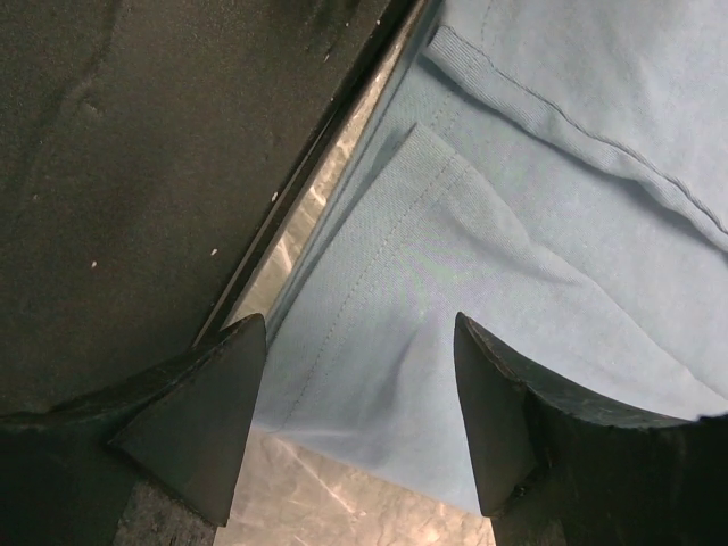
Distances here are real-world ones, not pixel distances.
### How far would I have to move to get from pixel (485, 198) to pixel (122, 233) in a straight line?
Approx. 12.6 centimetres.

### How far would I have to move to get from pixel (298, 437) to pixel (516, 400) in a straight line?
Approx. 11.9 centimetres.

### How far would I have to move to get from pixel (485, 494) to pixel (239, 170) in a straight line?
Approx. 11.7 centimetres.

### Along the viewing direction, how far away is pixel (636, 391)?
Approx. 21.8 centimetres.

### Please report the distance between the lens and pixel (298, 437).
Approx. 17.7 centimetres.

